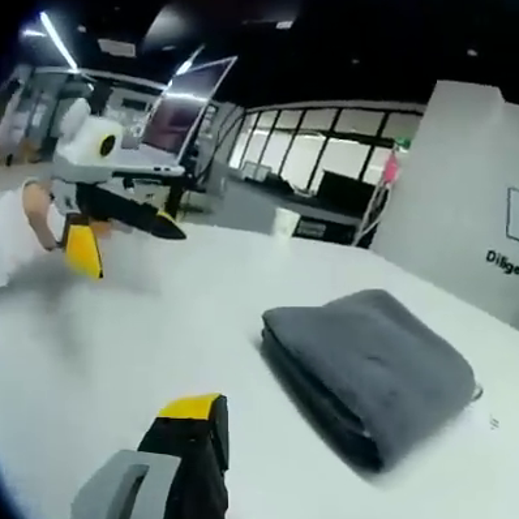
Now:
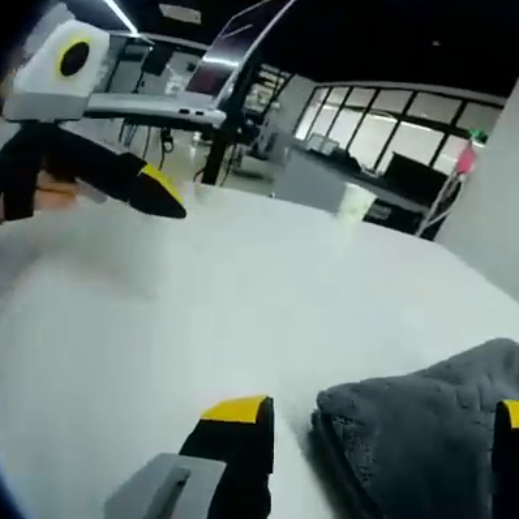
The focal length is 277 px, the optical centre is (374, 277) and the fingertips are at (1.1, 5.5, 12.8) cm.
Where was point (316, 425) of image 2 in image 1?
[265, 337]
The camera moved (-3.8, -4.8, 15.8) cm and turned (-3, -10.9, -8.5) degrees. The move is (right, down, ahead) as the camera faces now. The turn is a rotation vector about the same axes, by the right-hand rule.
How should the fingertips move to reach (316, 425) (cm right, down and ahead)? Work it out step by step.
Match in image 1: (265, 337)
Lens distortion: too large to triangulate
Depth ≈ 13.3 cm
Right of the camera ≈ -3.2 cm
Down from the camera ≈ 8.1 cm
Offset = (right, down, depth) - fingertips = (-3.2, 8.1, 13.3) - (1.1, 5.5, 12.8) = (-4.3, 2.6, 0.5) cm
If I closed now, would that point be between the fingertips? no
